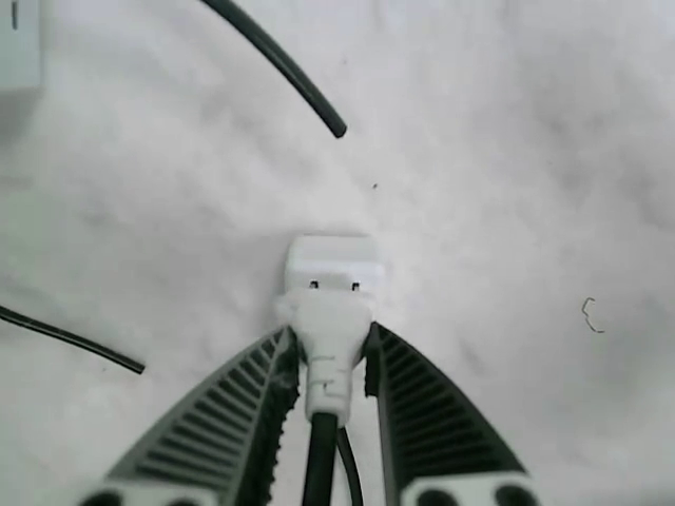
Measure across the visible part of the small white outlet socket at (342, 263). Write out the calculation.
Real size ≈ 3.0 cm
Opposite edges: (286, 261), (381, 266)
Apparent size = √((381 − 286)² + (266 − 261)²) = 95 px
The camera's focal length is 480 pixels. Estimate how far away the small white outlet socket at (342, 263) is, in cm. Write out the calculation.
Depth = focal length × real size ÷ apparent size = 480 × 3.0 ÷ 95 = 15.2 cm
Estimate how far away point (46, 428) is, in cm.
19.4
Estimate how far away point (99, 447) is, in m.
0.199
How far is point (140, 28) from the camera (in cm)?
12.5
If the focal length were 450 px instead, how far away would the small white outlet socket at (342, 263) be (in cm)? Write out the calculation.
Depth = focal length × real size ÷ apparent size = 450 × 3.0 ÷ 95 = 14.2 cm
